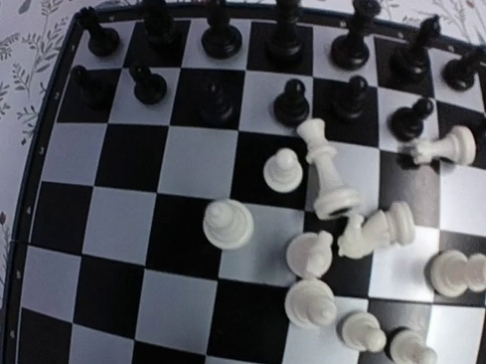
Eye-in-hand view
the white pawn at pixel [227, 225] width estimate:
19 mm
